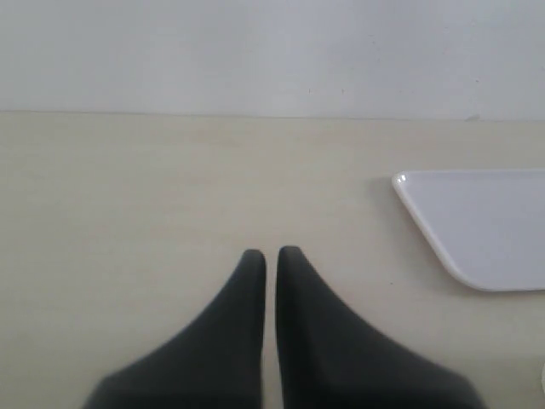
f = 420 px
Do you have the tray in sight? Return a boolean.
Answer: True
